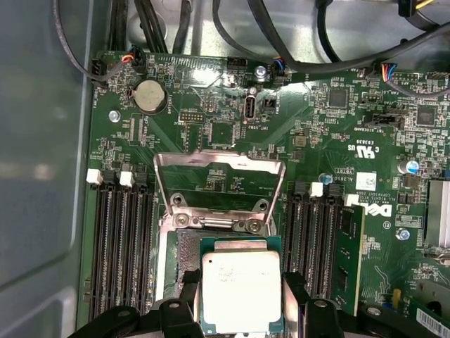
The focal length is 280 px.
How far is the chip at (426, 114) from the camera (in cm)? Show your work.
Physical span: about 1.2 cm
Endpoints: (425, 125), (427, 106)
Apparent span = sqrt((427 - 425)^2 + (125 - 106)^2) = 19 px
Depth = focal length * physical span / apparent span = 280 * 1.2 / 19 = 17.7 cm
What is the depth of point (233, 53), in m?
0.20
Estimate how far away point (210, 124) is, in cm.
18.3
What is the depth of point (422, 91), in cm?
18.1
